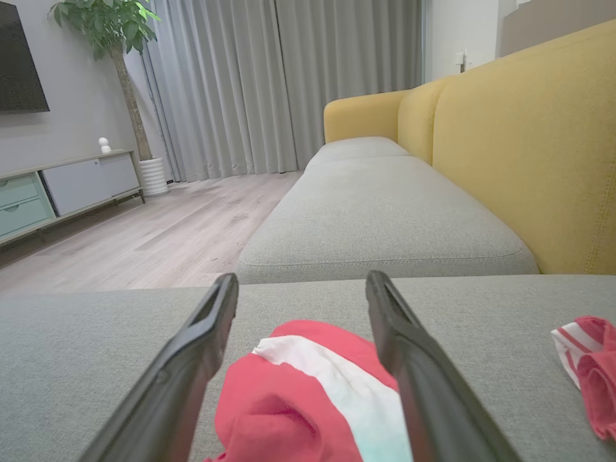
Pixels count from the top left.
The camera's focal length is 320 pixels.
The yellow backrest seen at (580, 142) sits 473 mm from the camera.
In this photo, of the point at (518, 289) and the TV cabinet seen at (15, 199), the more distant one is the TV cabinet seen at (15, 199).
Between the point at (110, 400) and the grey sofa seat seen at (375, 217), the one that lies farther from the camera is the grey sofa seat seen at (375, 217).
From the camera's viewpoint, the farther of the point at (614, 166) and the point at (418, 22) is the point at (418, 22).
